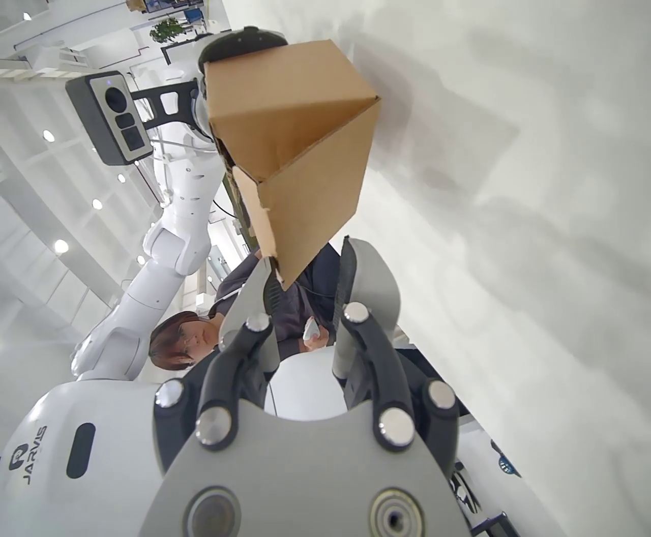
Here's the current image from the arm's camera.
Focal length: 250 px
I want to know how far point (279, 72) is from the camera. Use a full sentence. The distance from the camera to point (279, 72) is 12.3 cm.
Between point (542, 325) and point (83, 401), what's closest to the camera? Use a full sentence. Looking at point (542, 325) and point (83, 401), what sits nearer the lens is point (542, 325).
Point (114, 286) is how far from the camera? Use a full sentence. Point (114, 286) lies at roughly 518.6 cm from the camera.
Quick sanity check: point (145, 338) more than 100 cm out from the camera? No
